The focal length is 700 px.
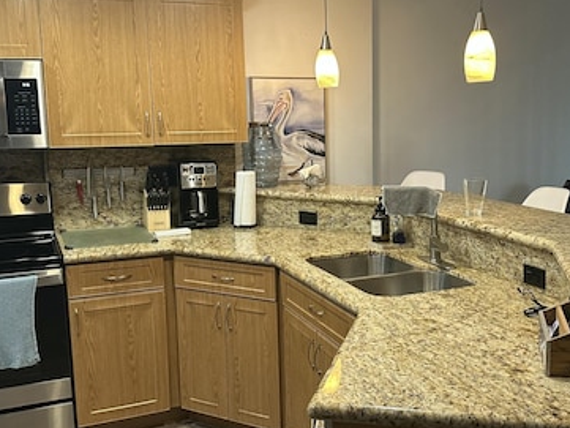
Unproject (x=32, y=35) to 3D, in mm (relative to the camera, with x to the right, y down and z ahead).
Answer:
(-1179, -840, 3436)

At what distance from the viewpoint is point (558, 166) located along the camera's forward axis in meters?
5.49

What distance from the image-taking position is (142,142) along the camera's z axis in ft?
12.0

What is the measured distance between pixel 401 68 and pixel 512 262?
2.54 meters

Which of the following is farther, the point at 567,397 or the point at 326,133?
the point at 326,133

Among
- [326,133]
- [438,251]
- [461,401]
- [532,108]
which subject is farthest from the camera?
[532,108]

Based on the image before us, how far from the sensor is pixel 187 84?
371 cm

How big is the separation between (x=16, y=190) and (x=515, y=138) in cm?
355

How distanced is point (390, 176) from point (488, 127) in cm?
95

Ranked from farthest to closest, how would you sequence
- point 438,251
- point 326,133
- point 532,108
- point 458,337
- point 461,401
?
point 532,108
point 326,133
point 438,251
point 458,337
point 461,401

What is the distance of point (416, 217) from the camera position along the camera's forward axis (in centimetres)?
321

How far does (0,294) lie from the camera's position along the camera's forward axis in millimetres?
3130

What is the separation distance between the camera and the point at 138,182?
3969 mm

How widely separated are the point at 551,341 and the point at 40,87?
272 cm

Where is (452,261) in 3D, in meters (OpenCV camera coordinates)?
(0.71, 0.20, 2.91)

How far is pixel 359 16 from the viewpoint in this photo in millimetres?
4347

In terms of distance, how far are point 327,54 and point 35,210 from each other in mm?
1690

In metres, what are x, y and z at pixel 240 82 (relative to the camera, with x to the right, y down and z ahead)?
(-0.23, -0.70, 3.79)

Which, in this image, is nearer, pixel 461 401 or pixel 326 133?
pixel 461 401

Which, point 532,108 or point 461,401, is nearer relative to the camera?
point 461,401

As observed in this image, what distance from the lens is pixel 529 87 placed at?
530 cm

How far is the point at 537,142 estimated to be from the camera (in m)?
5.39

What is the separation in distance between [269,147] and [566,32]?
2.81m
